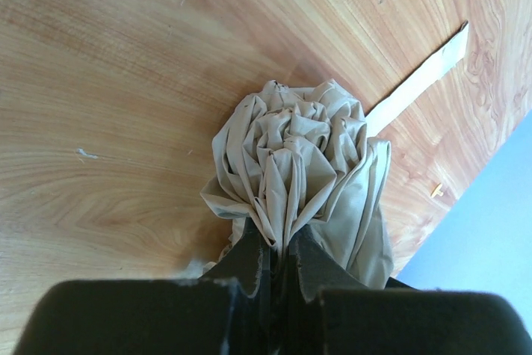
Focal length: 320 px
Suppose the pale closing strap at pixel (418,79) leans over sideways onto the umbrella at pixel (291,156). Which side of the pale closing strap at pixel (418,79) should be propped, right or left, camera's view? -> left
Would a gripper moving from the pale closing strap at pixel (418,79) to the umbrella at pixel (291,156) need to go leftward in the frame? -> yes
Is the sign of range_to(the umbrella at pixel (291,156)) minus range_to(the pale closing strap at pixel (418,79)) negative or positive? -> negative
